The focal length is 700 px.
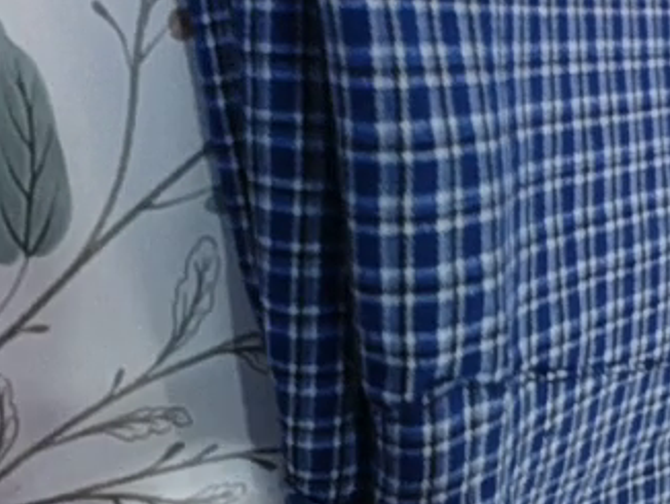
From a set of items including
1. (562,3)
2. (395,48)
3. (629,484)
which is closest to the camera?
(395,48)

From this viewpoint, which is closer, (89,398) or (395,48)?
(395,48)

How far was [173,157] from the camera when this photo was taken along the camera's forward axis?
10.2cm

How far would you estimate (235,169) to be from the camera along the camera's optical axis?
0.340 feet

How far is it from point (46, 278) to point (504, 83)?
0.071 metres

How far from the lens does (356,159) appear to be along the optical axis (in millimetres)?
84

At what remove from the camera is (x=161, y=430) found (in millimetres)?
109

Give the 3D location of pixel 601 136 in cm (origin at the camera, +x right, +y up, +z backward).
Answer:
(4.4, 1.9, -11.0)

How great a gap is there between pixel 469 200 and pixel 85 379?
0.062 meters

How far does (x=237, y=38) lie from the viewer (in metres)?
0.092

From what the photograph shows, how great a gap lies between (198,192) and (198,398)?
0.033 meters

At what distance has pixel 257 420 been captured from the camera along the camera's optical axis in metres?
0.118

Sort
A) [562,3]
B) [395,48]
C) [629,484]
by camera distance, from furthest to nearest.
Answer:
[629,484]
[562,3]
[395,48]

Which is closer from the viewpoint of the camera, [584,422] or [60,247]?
[60,247]

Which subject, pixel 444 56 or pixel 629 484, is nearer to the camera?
pixel 444 56

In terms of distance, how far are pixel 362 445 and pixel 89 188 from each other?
56 mm

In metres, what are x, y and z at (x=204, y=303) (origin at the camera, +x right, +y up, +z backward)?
(-0.020, -0.008, -0.109)

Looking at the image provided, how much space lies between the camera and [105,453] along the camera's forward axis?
10.5cm

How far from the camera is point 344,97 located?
0.082m

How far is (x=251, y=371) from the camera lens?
0.115 m

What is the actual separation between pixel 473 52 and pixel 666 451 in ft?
0.320

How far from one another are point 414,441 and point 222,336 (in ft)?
0.116

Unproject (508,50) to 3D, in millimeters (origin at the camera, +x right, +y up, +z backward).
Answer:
(25, 29, -95)
